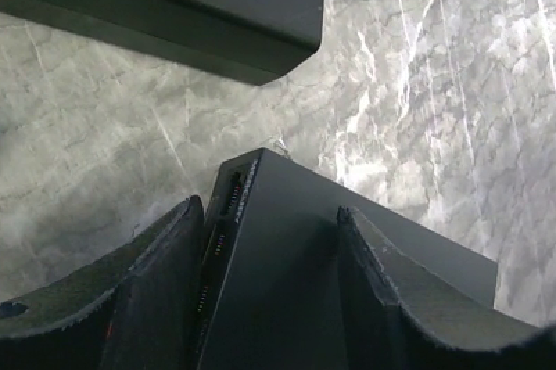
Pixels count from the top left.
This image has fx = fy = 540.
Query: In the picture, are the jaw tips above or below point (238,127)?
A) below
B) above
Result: A)
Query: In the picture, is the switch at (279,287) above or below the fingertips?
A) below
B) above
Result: A)
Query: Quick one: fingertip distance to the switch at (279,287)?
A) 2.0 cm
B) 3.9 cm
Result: A)
